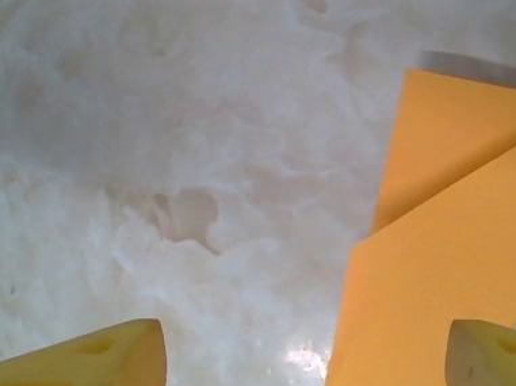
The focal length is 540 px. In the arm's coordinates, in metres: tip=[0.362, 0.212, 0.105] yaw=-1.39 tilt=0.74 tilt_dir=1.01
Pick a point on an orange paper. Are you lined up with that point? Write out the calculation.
Orange paper: pixel (480, 251)
Where the gripper would land, going straight down: (456, 268)
Offset right in the image ≈ 0.007 m
Offset up in the image ≈ 0.005 m
Image right, in the arm's axes = (cos(yaw), sin(yaw)) = (cos(-1.39), sin(-1.39)) = (0.180, -0.984)
Image up, in the arm's axes = (-sin(yaw), cos(yaw)) = (0.984, 0.180)
Move = offset right · image right + offset up · image up = 0.007 · (0.180, -0.984) + 0.005 · (0.984, 0.180) = (0.006, -0.006) m
New position = tip + move = (0.362, 0.212) + (0.006, -0.006) = (0.368, 0.206) m
Length of the move = √(0.006² + (-0.006)²) = 0.008 m
Lined up (within 0.02 m)? 0.008 < 0.02, so yes
